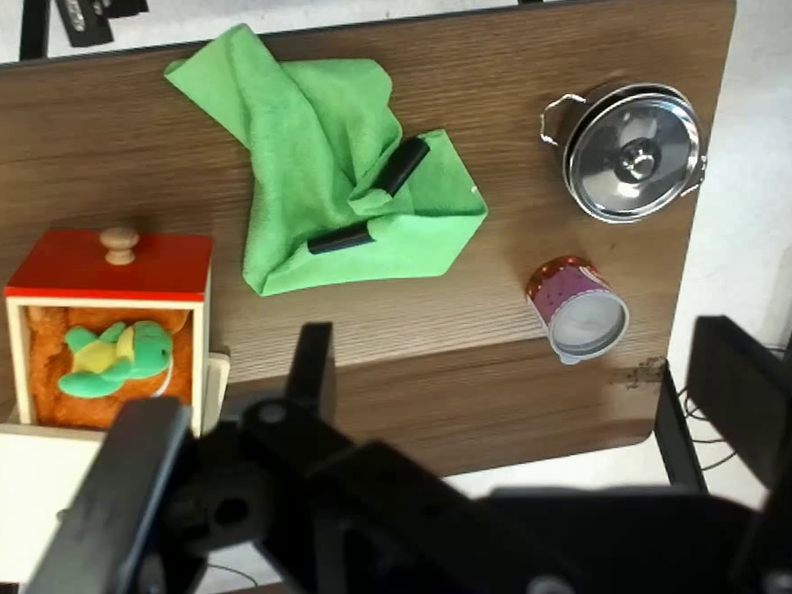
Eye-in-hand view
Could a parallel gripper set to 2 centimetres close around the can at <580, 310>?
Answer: no
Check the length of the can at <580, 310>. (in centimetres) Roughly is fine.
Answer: 9 centimetres
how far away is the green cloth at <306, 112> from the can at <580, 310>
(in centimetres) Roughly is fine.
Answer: 26 centimetres
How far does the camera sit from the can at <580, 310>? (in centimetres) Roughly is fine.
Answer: 53 centimetres
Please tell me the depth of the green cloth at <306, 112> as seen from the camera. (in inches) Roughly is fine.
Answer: 17 inches
